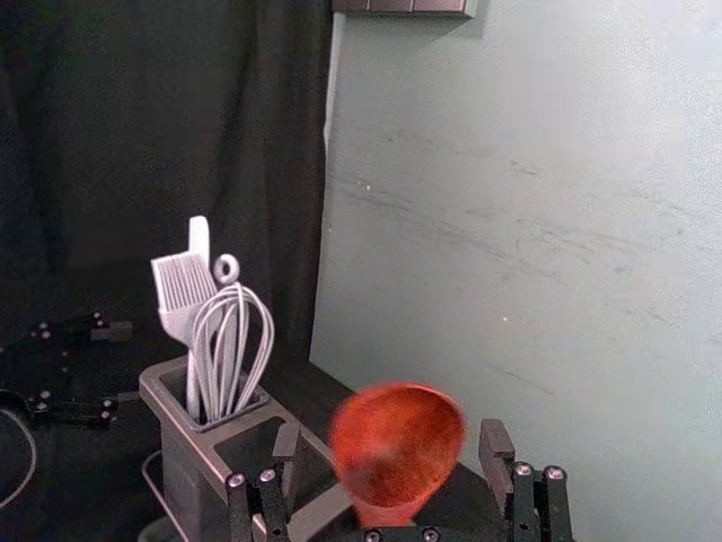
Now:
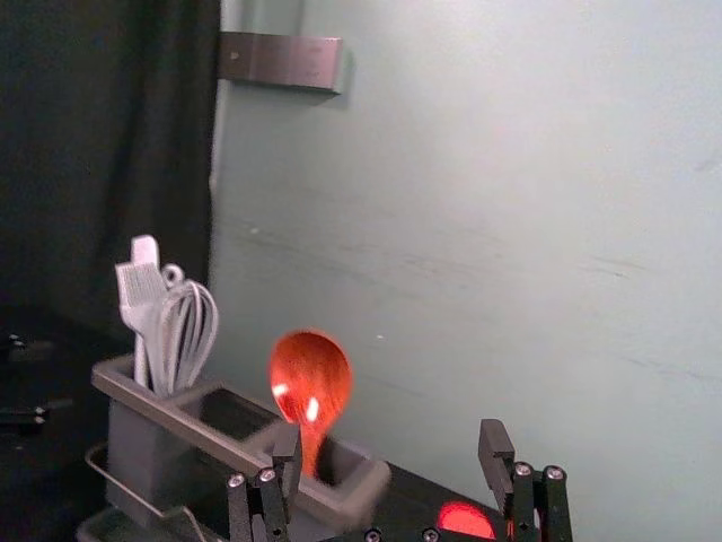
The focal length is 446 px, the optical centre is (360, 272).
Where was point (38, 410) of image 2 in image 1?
[106, 403]
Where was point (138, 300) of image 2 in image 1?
[178, 303]
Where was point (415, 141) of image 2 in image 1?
[571, 75]
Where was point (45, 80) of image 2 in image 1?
[155, 29]
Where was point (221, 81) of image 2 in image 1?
[336, 15]
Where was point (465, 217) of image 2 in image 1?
[635, 177]
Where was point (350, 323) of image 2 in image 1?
[470, 299]
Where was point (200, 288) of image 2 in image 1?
[246, 292]
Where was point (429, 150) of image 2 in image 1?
[590, 86]
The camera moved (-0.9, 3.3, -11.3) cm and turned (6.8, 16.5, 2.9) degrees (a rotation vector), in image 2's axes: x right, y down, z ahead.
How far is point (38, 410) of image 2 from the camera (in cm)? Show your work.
Match in image 1: (106, 403)
Lens distortion: small
With the camera's turn undone = (106, 403) rotated by (-6.8, -16.5, -2.9) degrees = (-115, 528)
Disparity in x = -115 − 38 = -153 px
Pixels from centre = -115 − 360 = -475 px
Depth = (focal length × move right − pixels from centre × move ahead) / disparity = (446 × (-0.9) − (-475) × (-11.3)) / (-153) = (-401.4 − 5367.5) / (-153) = -5768.9 / (-153) = 37.7 cm
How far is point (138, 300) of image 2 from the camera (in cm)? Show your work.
Match in image 1: (178, 303)
Lens distortion: small
With the camera's turn undone = (178, 303) rotated by (-6.8, -16.5, -2.9) degrees = (1, 383)
Disparity in x = 1 − 138 = -137 px
Pixels from centre = 1 − 360 = -359 px
Depth = (focal length × move right − pixels from centre × move ahead) / disparity = (446 × (-0.9) − (-359) × (-11.3)) / (-137) = (-401.4 − 4056.7) / (-137) = -4458.1 / (-137) = 32.5 cm
